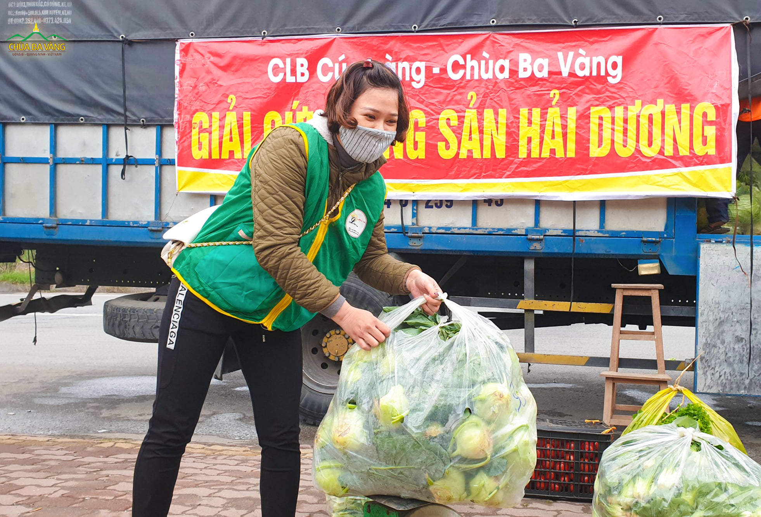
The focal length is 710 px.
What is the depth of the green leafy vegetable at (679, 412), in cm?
285.2
